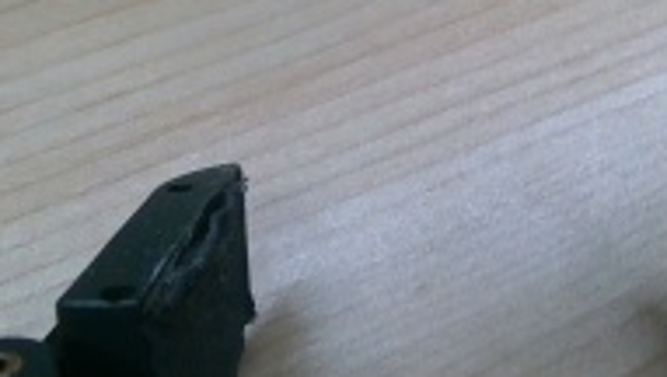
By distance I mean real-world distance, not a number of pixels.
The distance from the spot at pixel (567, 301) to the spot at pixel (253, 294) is 45mm.
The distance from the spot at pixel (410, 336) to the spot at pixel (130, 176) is 53mm.
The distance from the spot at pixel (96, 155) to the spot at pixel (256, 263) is 35mm.
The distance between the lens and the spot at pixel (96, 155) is 130mm.
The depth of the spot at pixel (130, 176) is 127mm.
